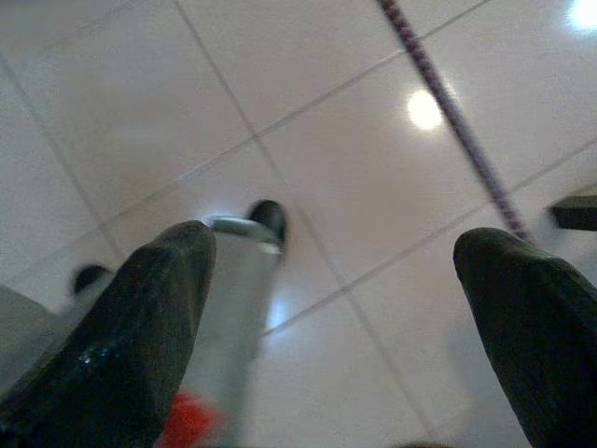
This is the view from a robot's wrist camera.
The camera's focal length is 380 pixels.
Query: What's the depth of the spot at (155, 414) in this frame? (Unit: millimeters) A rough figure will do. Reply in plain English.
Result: Looks like 69 millimetres.
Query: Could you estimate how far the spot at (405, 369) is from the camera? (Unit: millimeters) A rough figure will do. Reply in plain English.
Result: It's 634 millimetres away.
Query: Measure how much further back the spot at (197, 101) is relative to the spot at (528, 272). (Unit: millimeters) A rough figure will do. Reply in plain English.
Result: It's 533 millimetres farther away.
